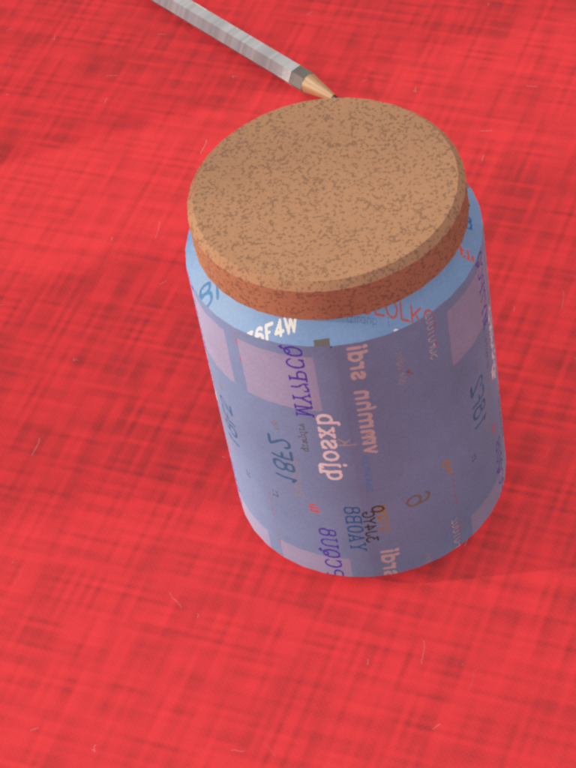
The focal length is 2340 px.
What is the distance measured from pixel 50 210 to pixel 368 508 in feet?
0.734

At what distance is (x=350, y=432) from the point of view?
2.201ft

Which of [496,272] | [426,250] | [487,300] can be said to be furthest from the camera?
[496,272]

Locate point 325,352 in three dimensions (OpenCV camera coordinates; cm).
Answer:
(1.0, -0.9, 64.6)

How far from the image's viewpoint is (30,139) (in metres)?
0.890

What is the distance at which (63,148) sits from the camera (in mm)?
884

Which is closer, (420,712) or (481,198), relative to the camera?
(420,712)

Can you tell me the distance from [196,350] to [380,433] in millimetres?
146

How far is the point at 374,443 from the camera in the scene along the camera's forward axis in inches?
26.58

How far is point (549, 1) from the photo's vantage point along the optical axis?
905mm

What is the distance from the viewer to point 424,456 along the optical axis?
0.686 m

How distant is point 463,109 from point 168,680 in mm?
268

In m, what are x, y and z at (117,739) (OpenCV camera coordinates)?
(-0.051, 0.106, 0.700)

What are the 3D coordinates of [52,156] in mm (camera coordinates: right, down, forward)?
(-89, -86, 882)

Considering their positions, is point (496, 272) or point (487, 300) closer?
point (487, 300)

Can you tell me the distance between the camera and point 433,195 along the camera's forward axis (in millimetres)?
650

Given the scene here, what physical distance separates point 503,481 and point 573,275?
9.9 centimetres

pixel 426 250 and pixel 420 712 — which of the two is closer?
pixel 426 250

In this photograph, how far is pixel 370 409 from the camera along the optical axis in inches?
26.15

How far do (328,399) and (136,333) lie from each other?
0.167m

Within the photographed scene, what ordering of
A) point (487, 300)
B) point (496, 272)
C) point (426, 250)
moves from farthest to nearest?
point (496, 272) → point (487, 300) → point (426, 250)

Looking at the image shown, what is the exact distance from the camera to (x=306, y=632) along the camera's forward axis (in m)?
0.717

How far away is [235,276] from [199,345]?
165 millimetres
